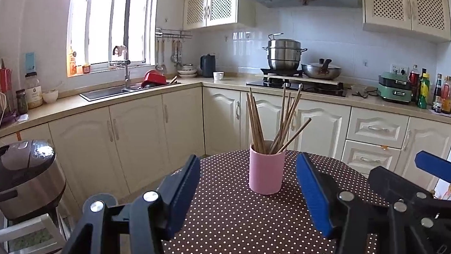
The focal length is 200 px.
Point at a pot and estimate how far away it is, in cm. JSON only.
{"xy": [284, 54], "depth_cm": 147.3}
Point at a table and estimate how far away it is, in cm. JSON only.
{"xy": [252, 245], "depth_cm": 28.3}
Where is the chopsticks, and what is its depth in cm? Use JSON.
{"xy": [257, 125], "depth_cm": 46.9}
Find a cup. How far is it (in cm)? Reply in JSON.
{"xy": [266, 169], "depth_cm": 41.1}
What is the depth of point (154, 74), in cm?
149.9
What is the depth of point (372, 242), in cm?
24.7
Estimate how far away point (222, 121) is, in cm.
166.1
